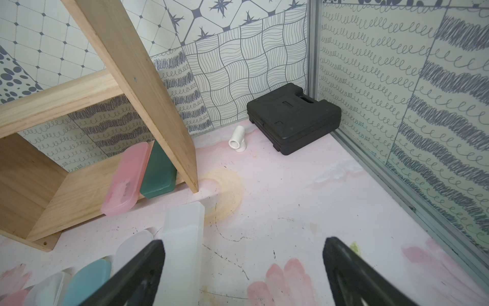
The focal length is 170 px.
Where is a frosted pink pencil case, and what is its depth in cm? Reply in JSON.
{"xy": [123, 193], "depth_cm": 38.7}
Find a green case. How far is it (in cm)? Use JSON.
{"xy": [160, 174], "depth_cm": 39.3}
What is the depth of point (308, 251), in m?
0.300
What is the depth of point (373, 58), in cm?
37.5
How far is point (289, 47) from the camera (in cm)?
56.4
